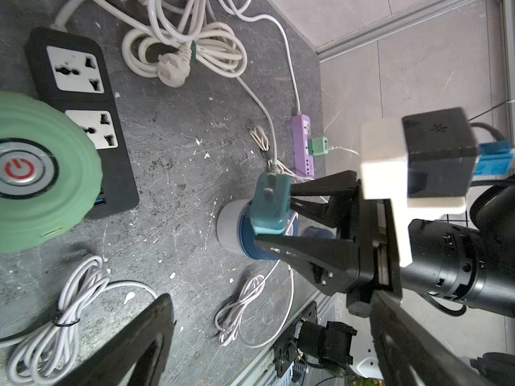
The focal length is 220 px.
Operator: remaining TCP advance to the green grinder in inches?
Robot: roughly 1.8 in
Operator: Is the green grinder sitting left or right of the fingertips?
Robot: left
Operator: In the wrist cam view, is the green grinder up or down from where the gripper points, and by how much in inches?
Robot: up 1.9 in
